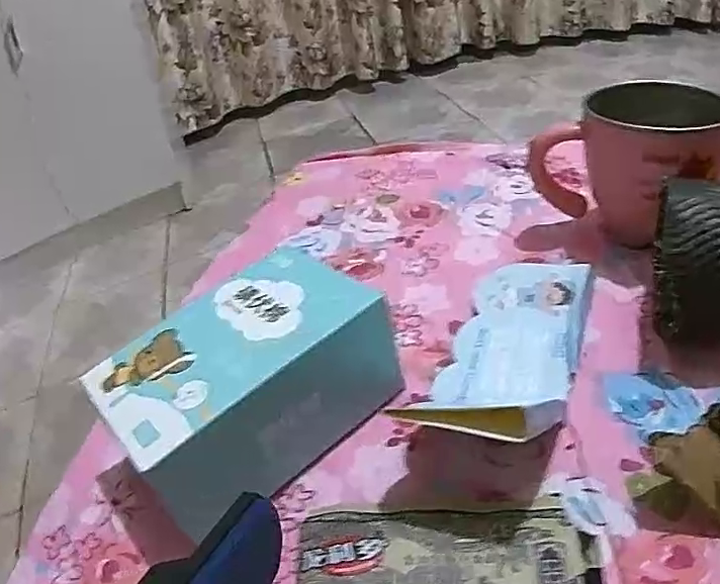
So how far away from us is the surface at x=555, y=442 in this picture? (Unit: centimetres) 20.9 centimetres
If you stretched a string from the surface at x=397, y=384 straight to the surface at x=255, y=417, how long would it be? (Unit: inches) 2.6 inches
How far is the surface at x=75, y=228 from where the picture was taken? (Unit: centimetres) 161.1 centimetres
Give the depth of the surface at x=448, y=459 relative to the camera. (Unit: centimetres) 21.6 centimetres
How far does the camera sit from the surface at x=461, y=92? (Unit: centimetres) 198.5 centimetres
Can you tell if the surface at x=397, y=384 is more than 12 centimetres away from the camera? yes
